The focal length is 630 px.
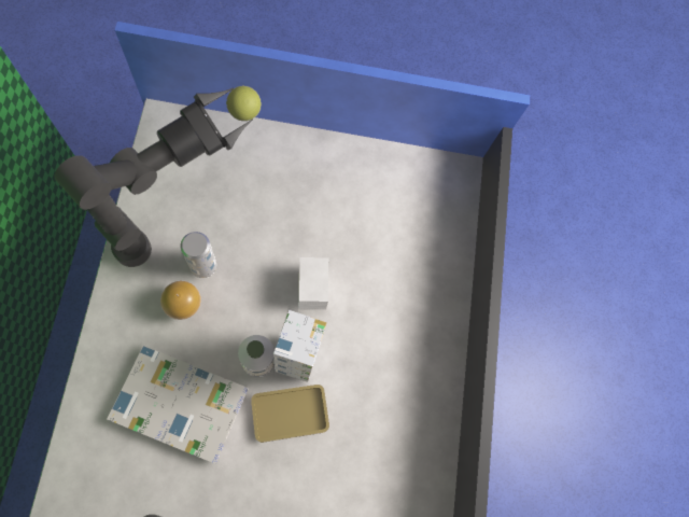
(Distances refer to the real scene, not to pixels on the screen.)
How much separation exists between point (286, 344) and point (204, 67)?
580 mm

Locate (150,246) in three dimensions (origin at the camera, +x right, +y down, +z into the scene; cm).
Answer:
(-38.7, -2.5, 126.5)

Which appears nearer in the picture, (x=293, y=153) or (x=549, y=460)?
(x=293, y=153)

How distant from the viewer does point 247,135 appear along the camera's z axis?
137.9 cm

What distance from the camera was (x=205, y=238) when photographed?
1.160 metres

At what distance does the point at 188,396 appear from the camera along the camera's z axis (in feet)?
3.875

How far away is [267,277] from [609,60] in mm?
1667

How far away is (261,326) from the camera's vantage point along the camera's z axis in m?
1.255

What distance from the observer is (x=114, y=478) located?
114.7 centimetres

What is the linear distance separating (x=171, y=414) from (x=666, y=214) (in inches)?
68.31

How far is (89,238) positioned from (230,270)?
82.7 cm

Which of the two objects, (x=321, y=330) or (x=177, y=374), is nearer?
(x=321, y=330)

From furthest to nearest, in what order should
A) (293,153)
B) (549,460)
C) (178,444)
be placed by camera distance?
1. (549,460)
2. (293,153)
3. (178,444)

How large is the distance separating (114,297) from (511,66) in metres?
1.621

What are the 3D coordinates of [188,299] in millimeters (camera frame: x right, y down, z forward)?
(-292, 78, 1193)

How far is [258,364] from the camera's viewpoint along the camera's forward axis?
1128 mm

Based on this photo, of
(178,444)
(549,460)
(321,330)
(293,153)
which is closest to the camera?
(321,330)

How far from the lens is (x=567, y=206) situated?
208.8 centimetres

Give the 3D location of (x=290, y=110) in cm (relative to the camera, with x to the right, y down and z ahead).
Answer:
(-11.5, -31.3, 134.4)

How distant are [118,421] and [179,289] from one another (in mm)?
262

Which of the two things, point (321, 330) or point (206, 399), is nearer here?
point (321, 330)

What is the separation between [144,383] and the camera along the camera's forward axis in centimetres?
118.1

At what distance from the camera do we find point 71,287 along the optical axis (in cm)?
185.9
